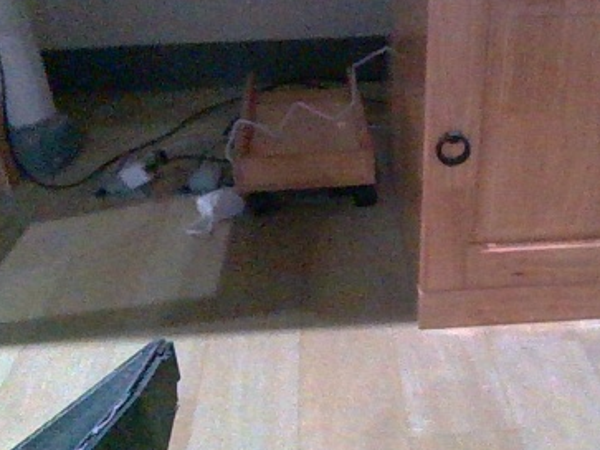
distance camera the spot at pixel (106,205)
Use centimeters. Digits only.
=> 133.7
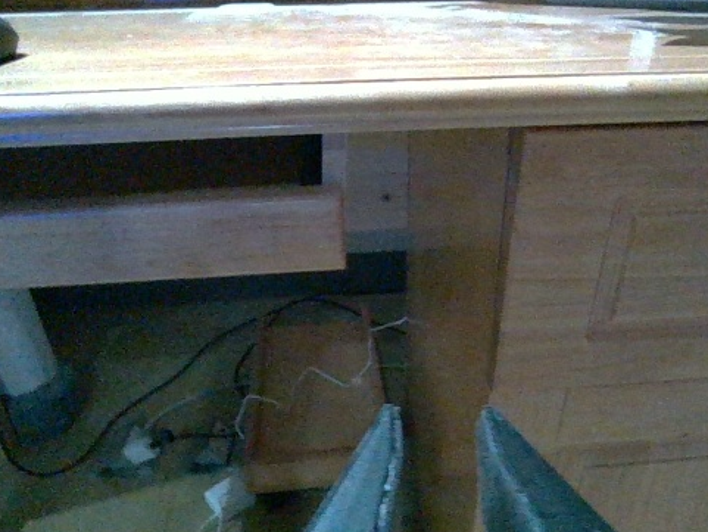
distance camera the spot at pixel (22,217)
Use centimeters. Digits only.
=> 32.7
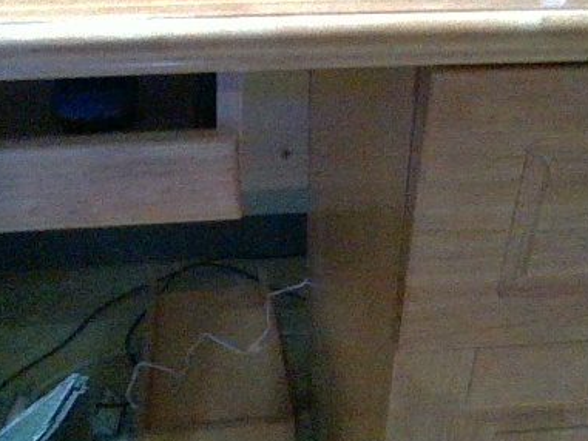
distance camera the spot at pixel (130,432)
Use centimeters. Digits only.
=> 105.3
